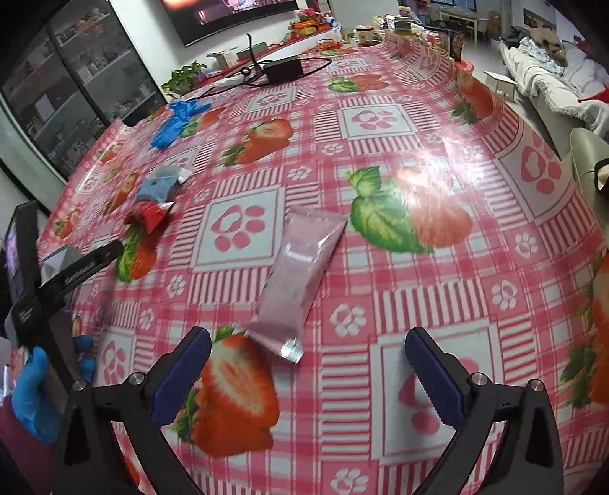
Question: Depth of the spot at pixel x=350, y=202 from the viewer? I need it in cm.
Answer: 16

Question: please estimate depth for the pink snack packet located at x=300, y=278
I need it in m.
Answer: 0.13

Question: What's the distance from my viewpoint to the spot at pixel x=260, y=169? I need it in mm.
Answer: 203

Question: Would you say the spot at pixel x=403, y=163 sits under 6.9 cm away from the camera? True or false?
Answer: False

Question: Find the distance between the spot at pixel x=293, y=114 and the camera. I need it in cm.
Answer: 25

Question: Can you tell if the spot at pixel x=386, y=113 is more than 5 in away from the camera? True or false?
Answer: True

